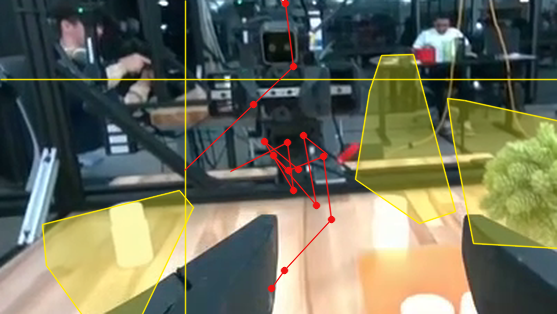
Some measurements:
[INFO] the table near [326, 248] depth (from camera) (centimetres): 56.5
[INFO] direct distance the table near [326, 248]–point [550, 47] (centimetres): 438.7
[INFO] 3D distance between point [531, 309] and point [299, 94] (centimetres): 48.2
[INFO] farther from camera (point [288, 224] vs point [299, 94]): point [288, 224]
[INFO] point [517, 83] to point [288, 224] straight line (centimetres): 418.2
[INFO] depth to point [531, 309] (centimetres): 7.2
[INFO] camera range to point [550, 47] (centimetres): 396.3
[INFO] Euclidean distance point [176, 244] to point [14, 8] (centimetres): 40.6
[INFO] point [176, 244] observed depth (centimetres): 62.0
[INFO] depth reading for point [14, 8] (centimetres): 68.4
